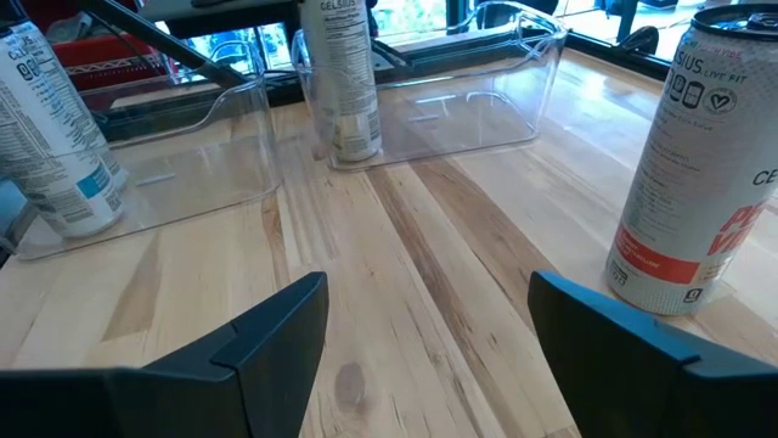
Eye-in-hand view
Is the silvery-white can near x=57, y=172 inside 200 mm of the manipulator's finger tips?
no
